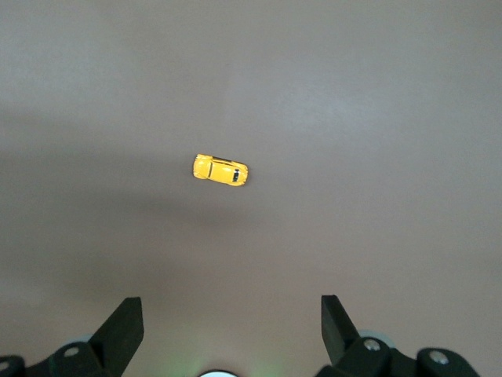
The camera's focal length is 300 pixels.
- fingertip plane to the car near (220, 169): 419 millimeters.
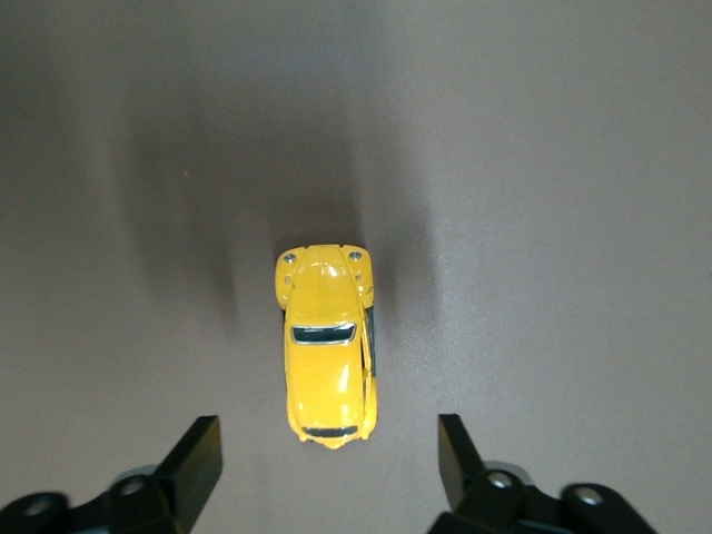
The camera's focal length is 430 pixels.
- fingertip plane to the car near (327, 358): 22 millimeters.
